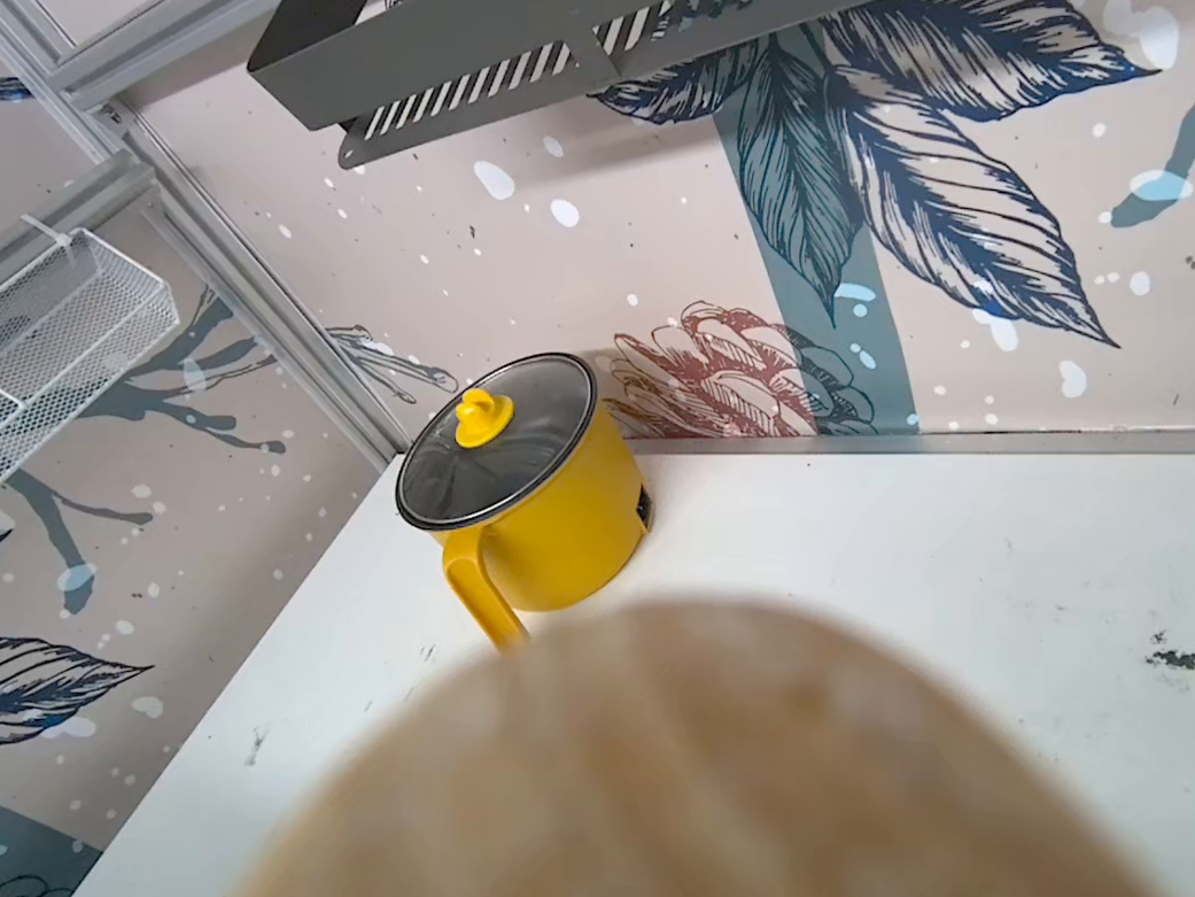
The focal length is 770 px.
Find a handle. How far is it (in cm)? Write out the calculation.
Position in the image: (464, 546)
Endpoints: (456, 530), (502, 647)
Apparent span = √((502 - 456)² + (647 - 530)²) = 126 px
Real span ≈ 8.6 cm
Distance = focal length · real span / apparent span = 770 · 8.6 / 126 = 52.6 cm
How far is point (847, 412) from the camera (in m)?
0.637
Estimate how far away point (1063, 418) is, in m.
0.558
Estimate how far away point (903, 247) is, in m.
0.519
